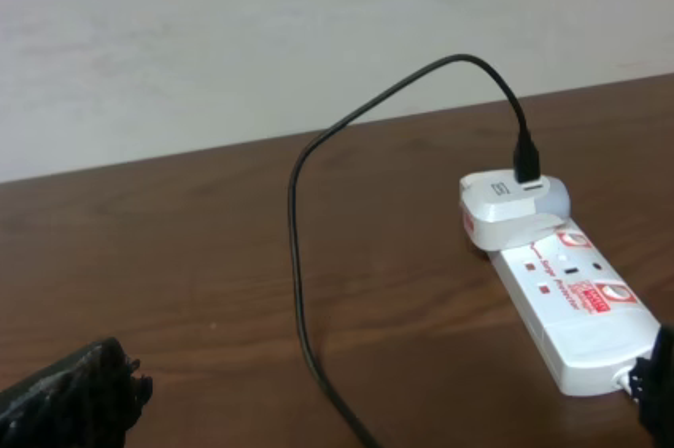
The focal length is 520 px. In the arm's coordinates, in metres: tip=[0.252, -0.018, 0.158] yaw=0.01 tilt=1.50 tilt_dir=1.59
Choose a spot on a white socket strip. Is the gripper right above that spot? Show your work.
White socket strip: pixel (592, 324)
Where the gripper would land: below the picture
Error right in the picture ≈ 0.099 m
Error up in the picture ≈ 0.145 m
Picture right, in the arm's axes = (cos(yaw), sin(yaw)) = (cos(0.01), sin(0.01)) = (1.000, 0.010)
Picture up, in the arm's axes = (-sin(yaw), cos(yaw)) = (-0.010, 1.000)
Move = error right × picture right + error up × picture up = 0.099 × (1.000, 0.010) + 0.145 × (-0.010, 1.000) = (0.098, 0.146) m
Goal = tip + move = (0.252, -0.018) + (0.098, 0.146) = (0.350, 0.128) m
Distance to move = √(0.098² + 0.146²) = 0.176 m
Lined up (within 0.02 m)? 0.176 ≥ 0.02, so no
